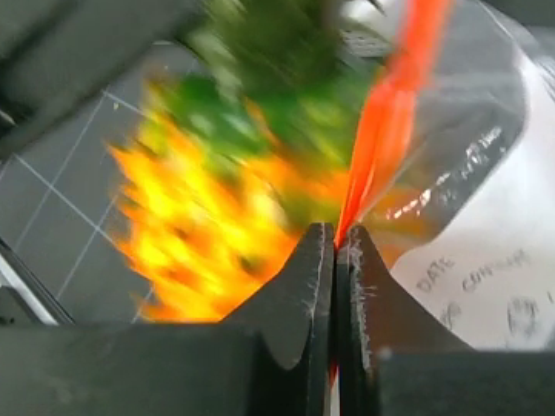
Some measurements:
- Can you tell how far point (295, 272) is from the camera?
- The camera is 11 centimeters from point (295, 272).
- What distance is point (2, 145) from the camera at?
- Around 19 centimeters.
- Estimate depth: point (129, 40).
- Its depth is about 17 centimeters.
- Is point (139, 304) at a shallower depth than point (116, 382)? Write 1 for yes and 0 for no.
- 0
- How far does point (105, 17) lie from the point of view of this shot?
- That's 17 centimeters.
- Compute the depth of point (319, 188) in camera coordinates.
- Roughly 15 centimeters.
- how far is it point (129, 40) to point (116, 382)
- About 15 centimeters, straight-line.
